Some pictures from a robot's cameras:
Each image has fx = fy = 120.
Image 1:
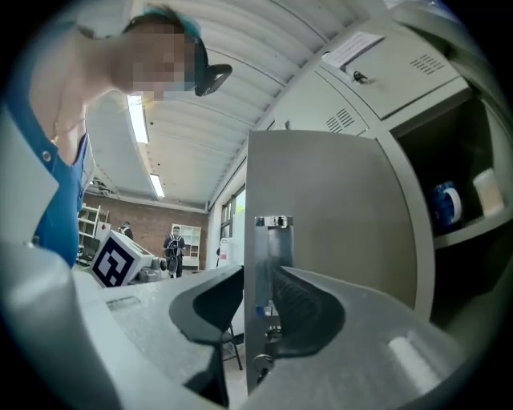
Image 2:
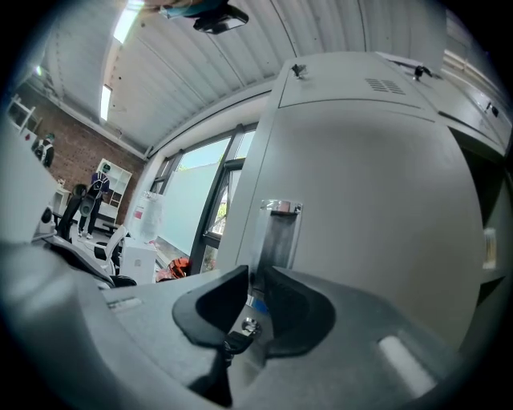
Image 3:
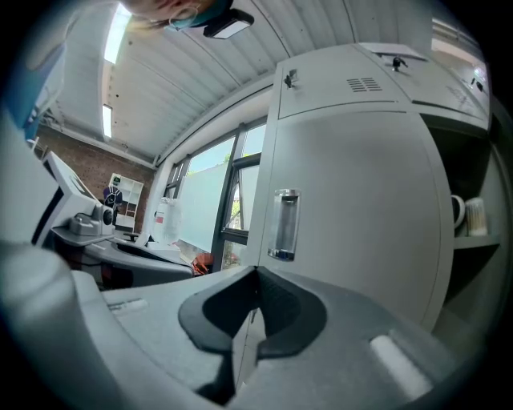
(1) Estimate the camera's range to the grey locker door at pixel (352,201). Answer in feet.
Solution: The depth is 0.4 feet.
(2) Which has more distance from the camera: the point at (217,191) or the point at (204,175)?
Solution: the point at (204,175)
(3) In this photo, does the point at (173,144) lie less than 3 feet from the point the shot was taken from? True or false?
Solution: false
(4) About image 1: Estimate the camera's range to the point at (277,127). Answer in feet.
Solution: The point at (277,127) sits about 1.7 feet away.
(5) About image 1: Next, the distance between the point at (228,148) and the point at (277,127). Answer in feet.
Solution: It's about 6.4 feet.
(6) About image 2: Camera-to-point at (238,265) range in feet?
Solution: That's 0.4 feet.
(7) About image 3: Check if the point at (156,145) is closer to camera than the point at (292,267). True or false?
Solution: false
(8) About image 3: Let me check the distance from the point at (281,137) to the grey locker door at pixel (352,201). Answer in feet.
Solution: Looks like 0.6 feet.
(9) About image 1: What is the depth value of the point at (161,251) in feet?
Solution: Roughly 11.4 feet.
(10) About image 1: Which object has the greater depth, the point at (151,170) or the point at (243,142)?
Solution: I think the point at (151,170).
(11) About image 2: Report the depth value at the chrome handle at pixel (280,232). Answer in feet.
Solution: Depth: 0.4 feet.
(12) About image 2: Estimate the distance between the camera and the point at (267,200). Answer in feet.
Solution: Maybe 0.4 feet.
